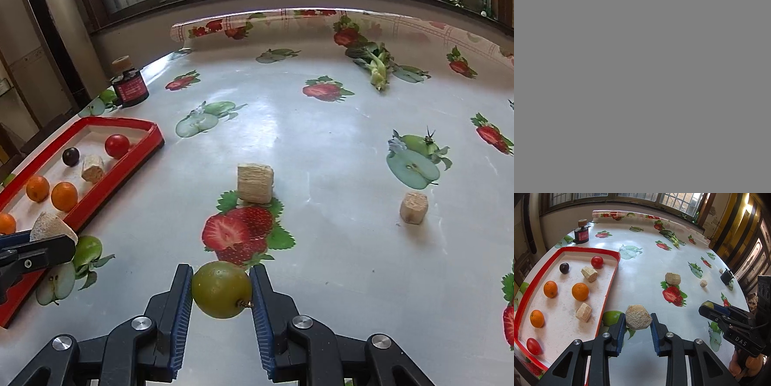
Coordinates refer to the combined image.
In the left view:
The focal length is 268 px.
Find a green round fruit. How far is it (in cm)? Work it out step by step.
Pixel: (222, 289)
Edges: (221, 260), (221, 319)
Size in pixels = 319 - 260 = 59 px
Physical size ≈ 2.6 cm
Depth = focal length × physical size / size in pixels = 268 × 2.6 / 59 = 11.8 cm
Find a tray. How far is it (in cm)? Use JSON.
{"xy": [120, 169], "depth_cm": 27.6}
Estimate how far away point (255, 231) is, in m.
0.21
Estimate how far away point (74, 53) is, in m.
1.52
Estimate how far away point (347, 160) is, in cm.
23.9
